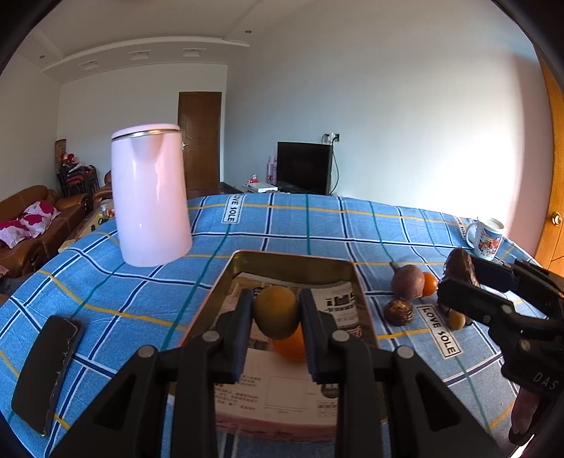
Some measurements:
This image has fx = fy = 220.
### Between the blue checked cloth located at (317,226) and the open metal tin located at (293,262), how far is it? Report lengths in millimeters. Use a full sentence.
The distance from the open metal tin located at (293,262) to the blue checked cloth located at (317,226) is 180 millimetres.

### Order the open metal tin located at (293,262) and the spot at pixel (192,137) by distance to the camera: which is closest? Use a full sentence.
Of the spot at pixel (192,137) and the open metal tin located at (293,262), the one nearer the lens is the open metal tin located at (293,262).

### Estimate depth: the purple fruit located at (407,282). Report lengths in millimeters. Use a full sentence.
The camera sees the purple fruit located at (407,282) at a depth of 232 millimetres.

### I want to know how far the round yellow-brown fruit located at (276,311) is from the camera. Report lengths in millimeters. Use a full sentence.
The distance between the lens and the round yellow-brown fruit located at (276,311) is 102 millimetres.

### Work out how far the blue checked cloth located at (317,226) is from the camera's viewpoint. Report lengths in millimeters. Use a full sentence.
By my estimate, the blue checked cloth located at (317,226) is 424 millimetres from the camera.

